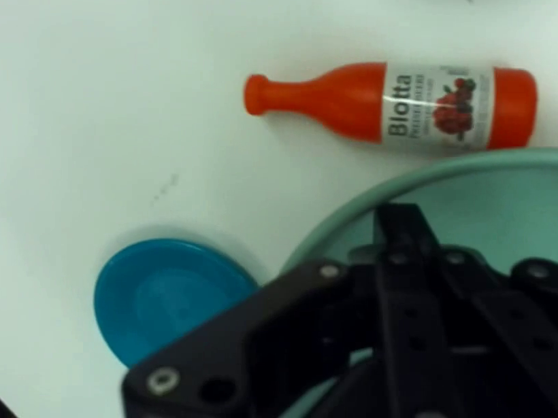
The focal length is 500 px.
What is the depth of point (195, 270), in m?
0.267
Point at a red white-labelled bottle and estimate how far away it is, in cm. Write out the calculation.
Location: (358, 102)
Endpoints: (245, 99), (535, 112)
Span in pixels = √((535 − 245)² + (112 − 99)²) = 290 px
Real span ≈ 10.7 cm
Distance from the camera = focal length × real span / span in pixels = 500 × 10.7 / 290 = 18.4 cm
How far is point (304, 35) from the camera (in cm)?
21.3
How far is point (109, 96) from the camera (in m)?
0.242
